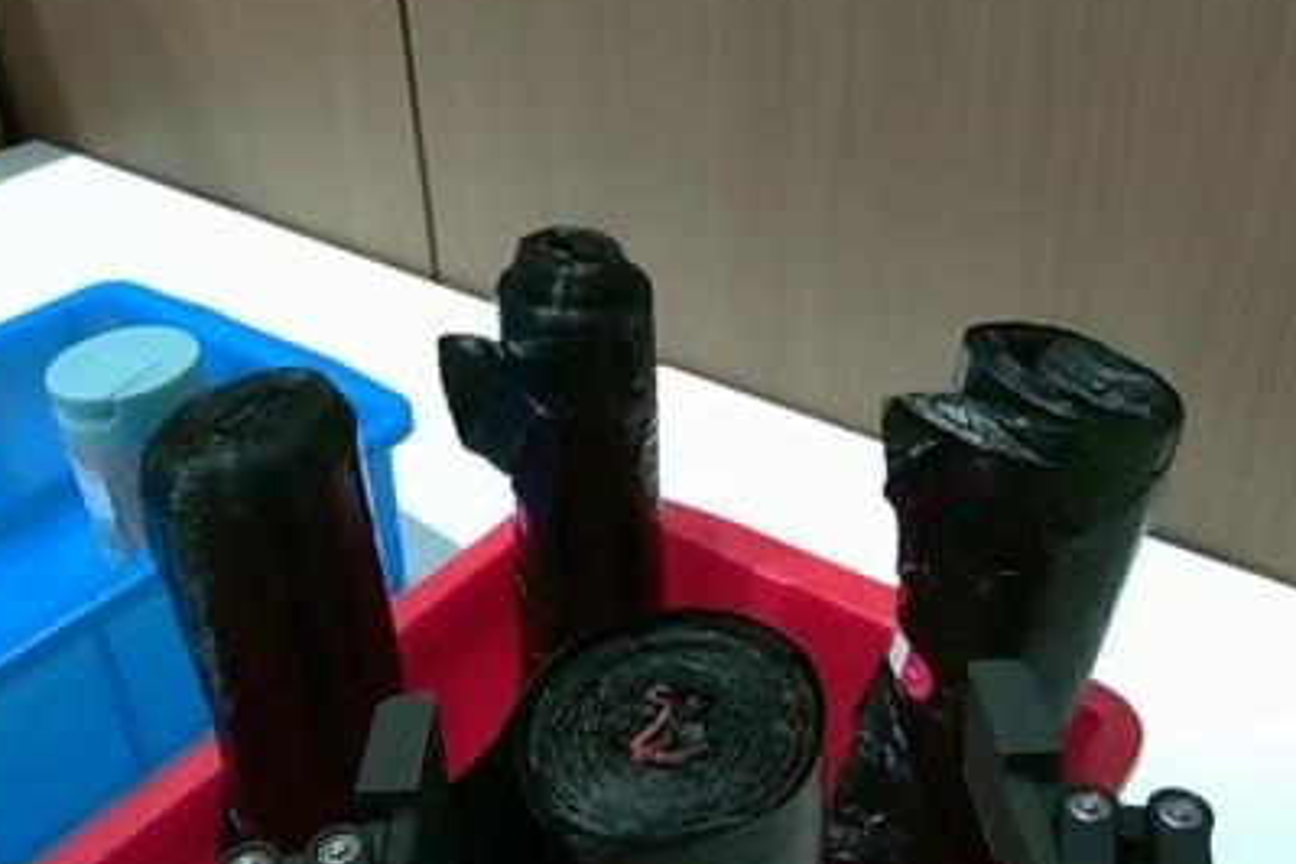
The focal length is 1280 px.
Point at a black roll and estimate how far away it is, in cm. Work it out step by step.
Pixel: (251, 479)
Endpoints: (180, 629), (384, 591)
Apparent span = sqrt((384 - 180)^2 + (629 - 591)^2) = 208 px
Actual span: about 3.9 cm
Distance from the camera = focal length * actual span / apparent span = 1280 * 3.9 / 208 = 24.0 cm
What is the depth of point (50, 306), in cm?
49.1
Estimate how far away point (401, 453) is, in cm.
53.3
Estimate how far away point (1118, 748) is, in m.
0.292
